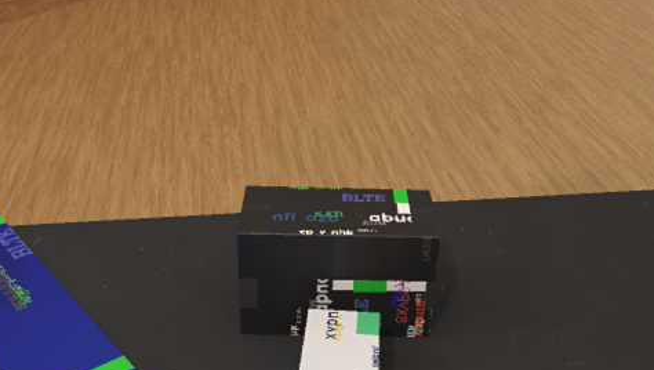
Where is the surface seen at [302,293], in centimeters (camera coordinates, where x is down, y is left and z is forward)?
(7.1, 1.6, 50.9)

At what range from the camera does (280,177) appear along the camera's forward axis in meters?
2.095

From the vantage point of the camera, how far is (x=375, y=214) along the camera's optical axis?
51.0 cm

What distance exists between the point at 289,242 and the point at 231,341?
3.38 inches

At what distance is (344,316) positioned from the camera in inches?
18.96

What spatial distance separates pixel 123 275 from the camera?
584 mm

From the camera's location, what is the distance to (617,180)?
83.68 inches

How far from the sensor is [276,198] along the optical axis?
526mm

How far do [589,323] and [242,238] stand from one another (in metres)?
0.255

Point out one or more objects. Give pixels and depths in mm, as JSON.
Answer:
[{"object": "box", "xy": [337, 257], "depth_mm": 495}]

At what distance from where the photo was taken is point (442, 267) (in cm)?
60.2

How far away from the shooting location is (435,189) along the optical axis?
6.740 ft

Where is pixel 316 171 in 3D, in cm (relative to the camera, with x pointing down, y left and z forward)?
(-3.5, 2.8, 212.7)
